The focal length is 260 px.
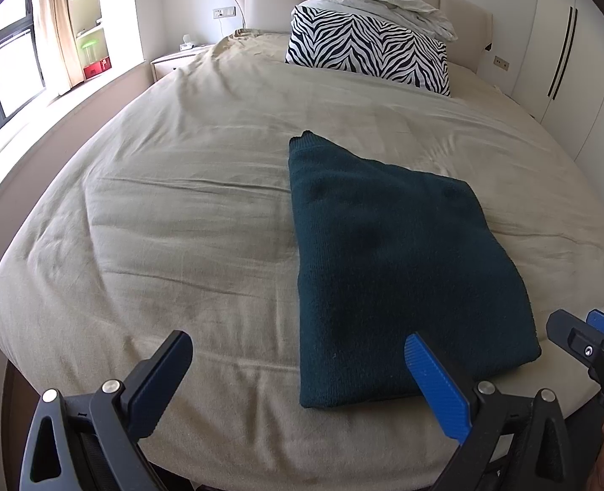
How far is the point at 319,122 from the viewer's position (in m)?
0.417

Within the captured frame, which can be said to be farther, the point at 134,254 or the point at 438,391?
the point at 134,254

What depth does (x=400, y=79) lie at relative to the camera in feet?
2.309

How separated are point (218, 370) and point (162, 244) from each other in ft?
0.476

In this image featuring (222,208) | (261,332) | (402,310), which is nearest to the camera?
(402,310)

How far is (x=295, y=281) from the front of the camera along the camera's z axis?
23.2 cm

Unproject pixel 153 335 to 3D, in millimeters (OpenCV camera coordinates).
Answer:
(-128, 76, 186)

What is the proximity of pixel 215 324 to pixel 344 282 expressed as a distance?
11.2 centimetres

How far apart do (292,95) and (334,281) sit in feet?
1.576

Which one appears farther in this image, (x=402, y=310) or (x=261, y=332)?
(x=261, y=332)

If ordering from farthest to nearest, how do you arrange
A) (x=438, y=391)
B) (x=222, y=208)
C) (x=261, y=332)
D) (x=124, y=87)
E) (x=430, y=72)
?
(x=124, y=87) > (x=430, y=72) > (x=222, y=208) > (x=261, y=332) > (x=438, y=391)

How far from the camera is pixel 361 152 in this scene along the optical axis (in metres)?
0.366

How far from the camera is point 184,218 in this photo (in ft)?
0.876

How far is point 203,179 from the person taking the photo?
11.99 inches

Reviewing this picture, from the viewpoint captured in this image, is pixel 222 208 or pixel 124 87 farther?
pixel 124 87

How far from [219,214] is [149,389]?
0.227 m

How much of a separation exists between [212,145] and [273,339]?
30.2 centimetres

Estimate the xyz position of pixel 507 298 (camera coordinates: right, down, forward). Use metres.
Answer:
(0.188, 0.046, 0.177)

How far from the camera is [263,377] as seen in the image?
0.584 ft

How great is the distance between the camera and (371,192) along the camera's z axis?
0.800ft

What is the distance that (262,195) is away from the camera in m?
0.298

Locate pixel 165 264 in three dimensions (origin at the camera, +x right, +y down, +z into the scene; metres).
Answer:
(-0.135, 0.018, 0.230)

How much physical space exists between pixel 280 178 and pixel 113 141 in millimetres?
374
